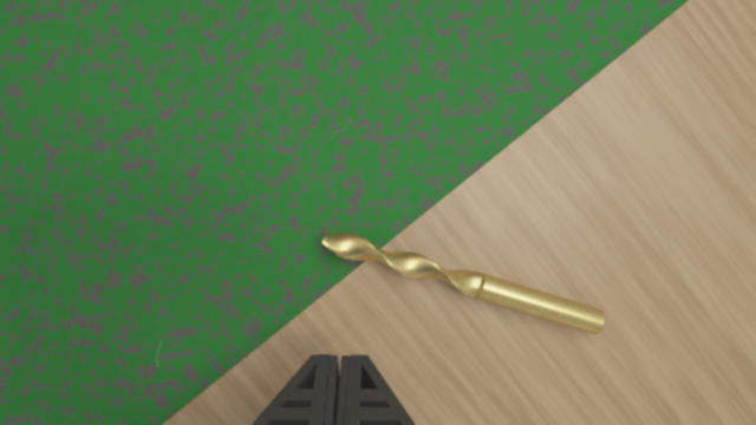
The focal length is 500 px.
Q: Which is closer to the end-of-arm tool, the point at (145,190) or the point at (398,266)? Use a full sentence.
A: Of the point at (145,190) and the point at (398,266), the one the claw is nearest to is the point at (398,266).
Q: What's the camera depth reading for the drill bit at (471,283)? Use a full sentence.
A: The z-distance from the camera to the drill bit at (471,283) is 5.6 in.
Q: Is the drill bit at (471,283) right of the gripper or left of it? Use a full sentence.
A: For alignment with the drill bit at (471,283), the direction of travel is right.
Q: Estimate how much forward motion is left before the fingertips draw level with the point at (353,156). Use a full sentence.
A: The approach depth from the fingertips to the point at (353,156) is about 2.2 in.
